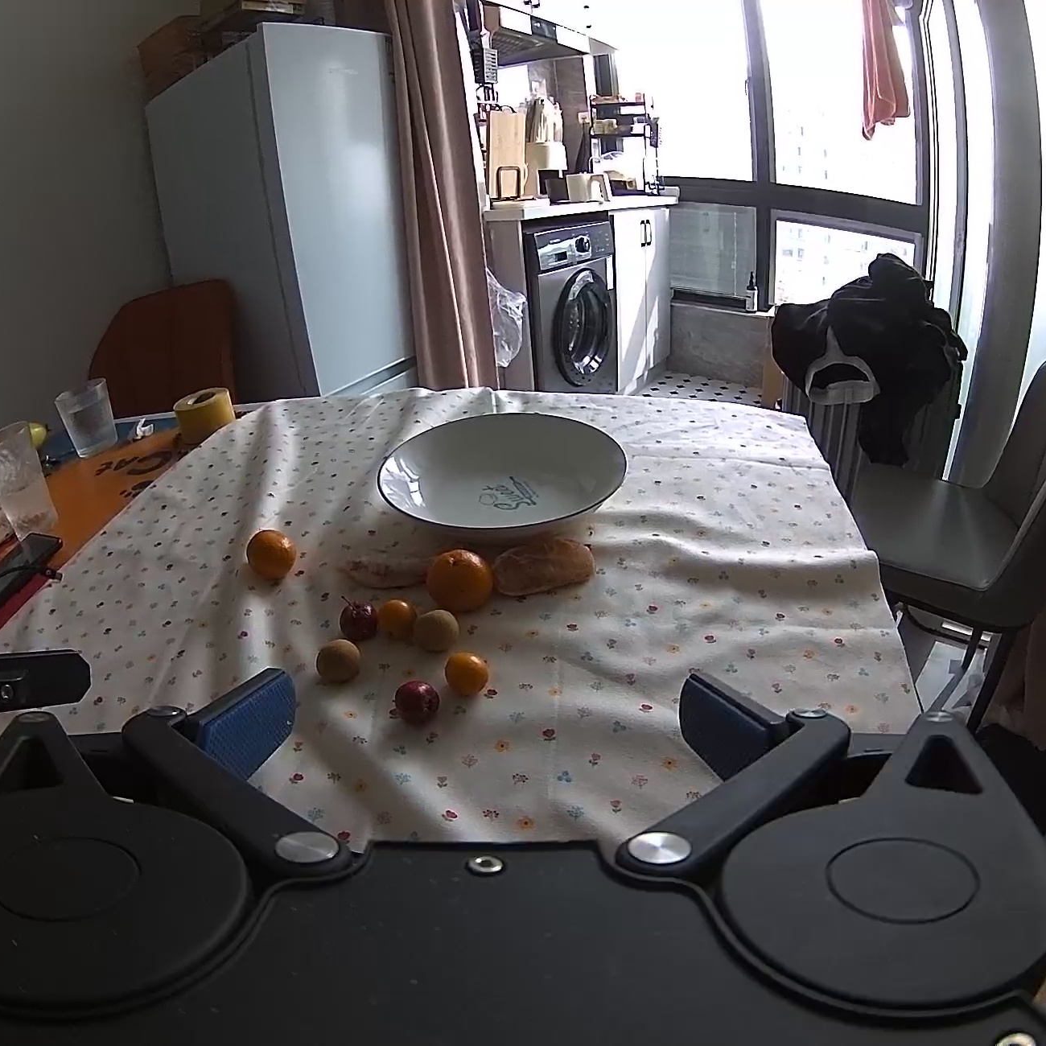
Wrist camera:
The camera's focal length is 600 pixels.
Does the small orange at [460, 578] measure less than 0.025m from side to side?
Answer:
No.
Compare the small orange at [460, 578] with the pale fridge: which one is closer to the camera?
Answer:
The small orange.
quick check: the yellow tape roll or the white bowl closer to cam?
Answer:
The white bowl.
